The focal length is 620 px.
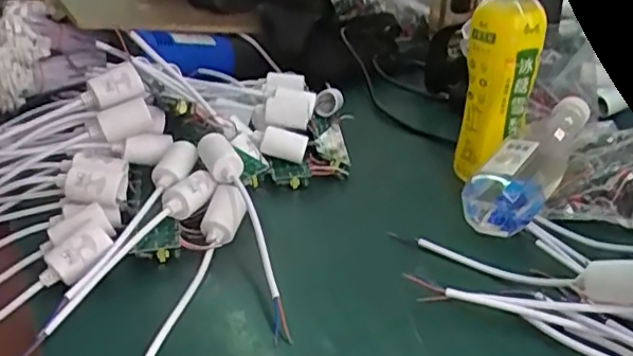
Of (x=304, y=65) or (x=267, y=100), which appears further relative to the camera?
(x=304, y=65)

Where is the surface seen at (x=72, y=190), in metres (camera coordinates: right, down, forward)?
(-0.194, 0.010, 0.493)

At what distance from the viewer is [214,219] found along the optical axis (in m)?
0.489

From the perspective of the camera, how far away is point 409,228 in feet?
1.702

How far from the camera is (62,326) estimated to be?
15.89 inches

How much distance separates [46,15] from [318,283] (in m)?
0.579

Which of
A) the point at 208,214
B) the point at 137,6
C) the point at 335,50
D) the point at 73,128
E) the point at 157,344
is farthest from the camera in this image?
the point at 335,50

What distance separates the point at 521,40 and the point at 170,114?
0.315 metres

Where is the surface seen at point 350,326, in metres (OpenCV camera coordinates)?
(0.023, 0.099, 0.412)

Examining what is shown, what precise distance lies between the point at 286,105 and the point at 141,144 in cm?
14.1

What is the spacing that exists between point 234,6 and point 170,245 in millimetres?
474

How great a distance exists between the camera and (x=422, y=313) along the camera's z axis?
42.5cm

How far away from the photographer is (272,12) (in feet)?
2.594

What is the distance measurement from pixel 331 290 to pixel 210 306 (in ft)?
0.287

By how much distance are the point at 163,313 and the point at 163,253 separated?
6.7 cm

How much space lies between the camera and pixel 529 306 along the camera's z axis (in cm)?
41.4

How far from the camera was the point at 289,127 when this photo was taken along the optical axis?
1.967 ft

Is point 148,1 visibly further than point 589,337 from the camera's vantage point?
Yes

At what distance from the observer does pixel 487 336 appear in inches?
16.30

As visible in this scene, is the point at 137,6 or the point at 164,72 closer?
the point at 164,72

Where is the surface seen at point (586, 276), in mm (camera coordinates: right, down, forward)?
(175, 64, 402)

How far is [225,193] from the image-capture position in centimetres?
51.0

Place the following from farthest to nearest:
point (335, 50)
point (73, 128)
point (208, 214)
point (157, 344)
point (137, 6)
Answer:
point (335, 50) → point (137, 6) → point (73, 128) → point (208, 214) → point (157, 344)
